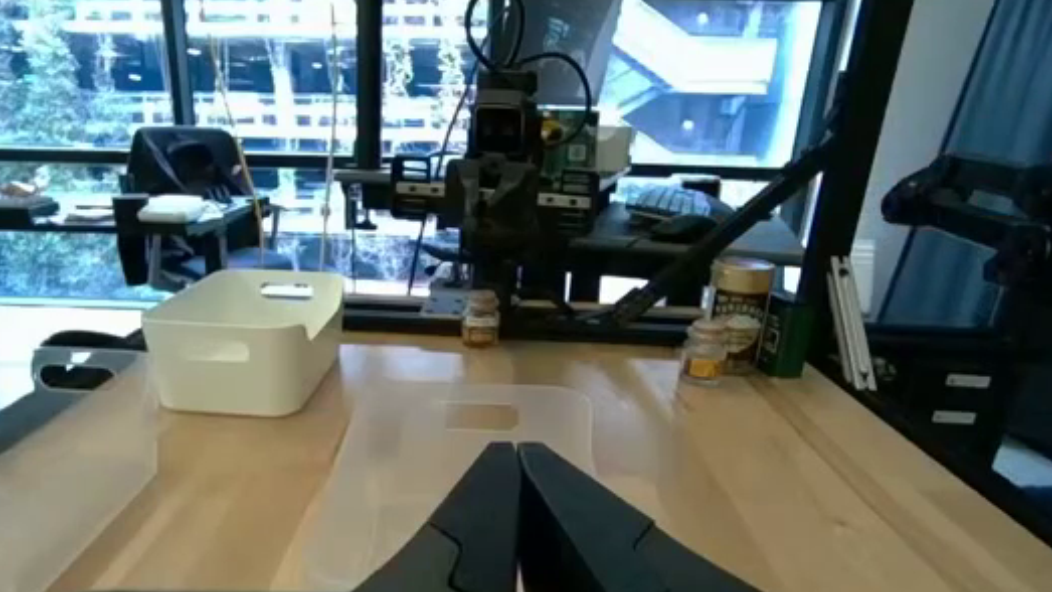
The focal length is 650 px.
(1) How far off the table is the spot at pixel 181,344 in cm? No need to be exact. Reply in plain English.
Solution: It's 6 cm up.
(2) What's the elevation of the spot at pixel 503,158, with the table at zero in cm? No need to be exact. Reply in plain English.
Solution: Its height is 20 cm.
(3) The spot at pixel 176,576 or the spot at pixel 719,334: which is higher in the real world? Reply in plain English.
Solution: It's the spot at pixel 719,334.
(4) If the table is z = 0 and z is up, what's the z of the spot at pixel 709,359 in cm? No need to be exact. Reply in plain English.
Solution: It's 2 cm up.
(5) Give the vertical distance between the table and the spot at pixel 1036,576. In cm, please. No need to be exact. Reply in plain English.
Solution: Its height is 0 cm.
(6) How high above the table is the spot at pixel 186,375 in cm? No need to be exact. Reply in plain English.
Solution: Its height is 3 cm.
